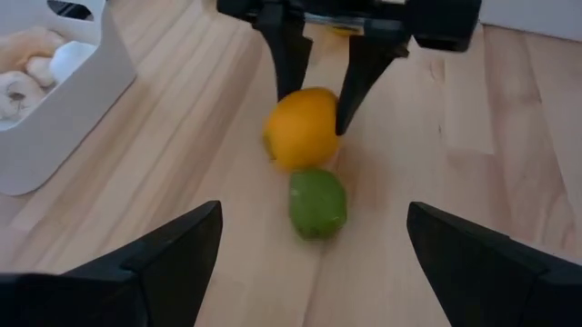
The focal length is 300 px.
Q: Does the green fruit at [318, 210] need to move down or up in the image so that it reaches the yellow fruit at [302, 140]?
A: up
Q: Is the measured width of the green fruit at [318, 210] above 3 inches? Return a boolean.
A: false
Q: Would the yellow fruit at [302, 140] turn out too wide for fingers spreading to 0.9 inches? Return a boolean.
A: true
